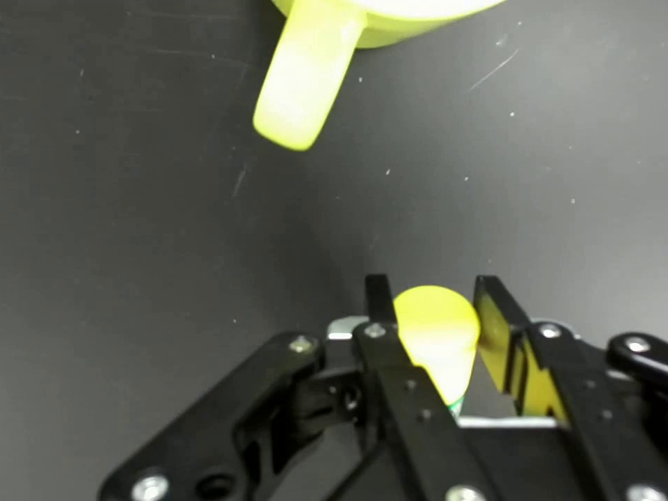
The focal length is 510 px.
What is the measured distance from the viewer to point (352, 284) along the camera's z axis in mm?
232

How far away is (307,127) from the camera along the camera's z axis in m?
0.141

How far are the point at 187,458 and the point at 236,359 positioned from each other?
154mm

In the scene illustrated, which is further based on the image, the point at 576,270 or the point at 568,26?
the point at 576,270

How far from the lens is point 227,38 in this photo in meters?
0.197

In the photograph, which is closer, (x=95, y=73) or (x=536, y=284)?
(x=95, y=73)

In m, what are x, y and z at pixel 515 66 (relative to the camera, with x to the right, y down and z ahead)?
(0.075, -0.076, 0.209)

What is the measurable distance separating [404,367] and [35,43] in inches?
7.21

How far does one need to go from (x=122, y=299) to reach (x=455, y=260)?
14.9cm

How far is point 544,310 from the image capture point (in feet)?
0.802

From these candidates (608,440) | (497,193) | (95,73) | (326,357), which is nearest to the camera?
(608,440)

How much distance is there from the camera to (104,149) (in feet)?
0.673

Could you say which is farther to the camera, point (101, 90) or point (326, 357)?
point (101, 90)

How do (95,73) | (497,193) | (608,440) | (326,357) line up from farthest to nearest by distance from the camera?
(497,193) → (95,73) → (326,357) → (608,440)

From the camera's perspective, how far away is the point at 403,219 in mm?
225

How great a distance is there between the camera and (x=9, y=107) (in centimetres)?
19.7

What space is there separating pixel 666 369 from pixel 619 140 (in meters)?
0.146

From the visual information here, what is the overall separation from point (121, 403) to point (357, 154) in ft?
0.519

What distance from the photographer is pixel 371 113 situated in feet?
0.688

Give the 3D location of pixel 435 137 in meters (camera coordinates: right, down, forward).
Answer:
(0.043, -0.048, 0.215)

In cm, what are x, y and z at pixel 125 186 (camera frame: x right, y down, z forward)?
(-8.5, -2.6, 21.0)

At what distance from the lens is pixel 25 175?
20.5 centimetres

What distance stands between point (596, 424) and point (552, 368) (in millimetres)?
19
